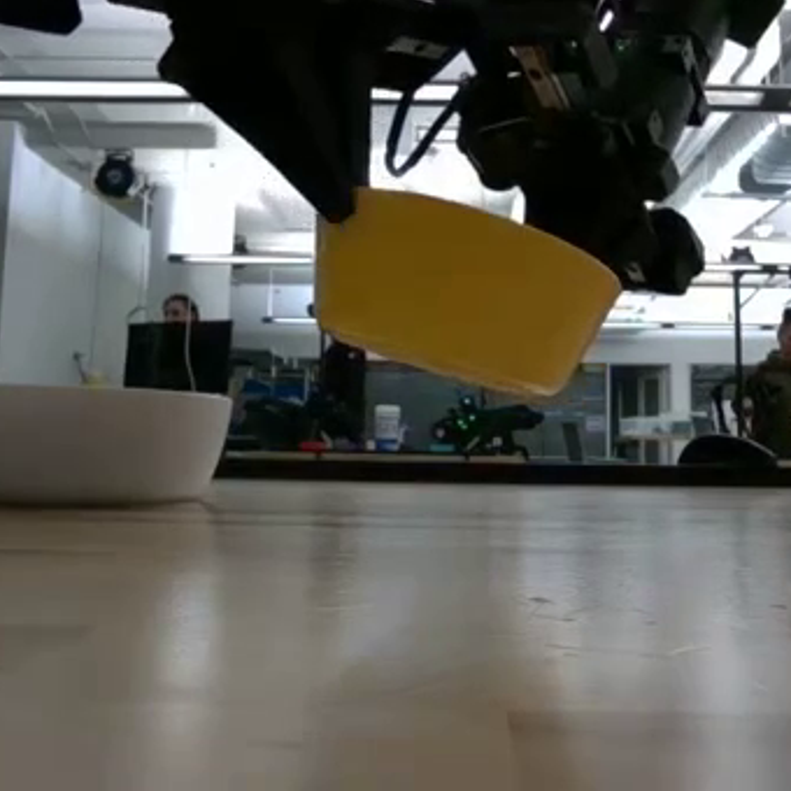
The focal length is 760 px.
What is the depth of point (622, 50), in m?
0.351
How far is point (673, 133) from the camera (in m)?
0.352
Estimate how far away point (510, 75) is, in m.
0.335
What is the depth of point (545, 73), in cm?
30.6
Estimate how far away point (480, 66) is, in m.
0.318
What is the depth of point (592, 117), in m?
0.337
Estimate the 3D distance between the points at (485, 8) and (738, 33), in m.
0.171
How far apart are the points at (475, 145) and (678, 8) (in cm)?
11.4
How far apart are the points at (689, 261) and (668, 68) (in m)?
0.097
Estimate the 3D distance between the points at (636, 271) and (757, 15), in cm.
14.0
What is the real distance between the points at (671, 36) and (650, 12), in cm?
1.9
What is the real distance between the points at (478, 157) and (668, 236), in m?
0.108
